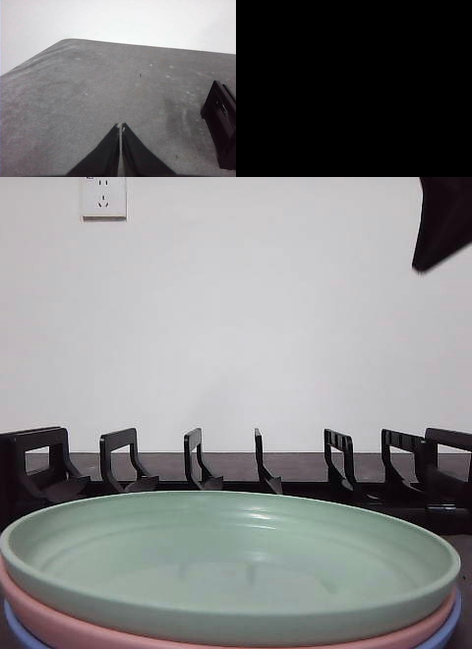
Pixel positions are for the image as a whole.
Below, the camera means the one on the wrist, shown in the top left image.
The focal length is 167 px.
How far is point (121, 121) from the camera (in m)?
0.31
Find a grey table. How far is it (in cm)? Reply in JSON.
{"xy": [92, 92], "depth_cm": 38.8}
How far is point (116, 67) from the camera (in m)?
0.51
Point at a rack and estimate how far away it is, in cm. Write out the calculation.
Pixel: (221, 122)
Endpoints: (218, 81), (218, 163)
Span in the image = 163 - 81 = 82 px
Actual span ≈ 13.2 cm
Distance from the camera = focal length · actual span / span in the image = 167 · 13.2 / 82 = 26.9 cm
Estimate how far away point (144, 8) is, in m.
0.63
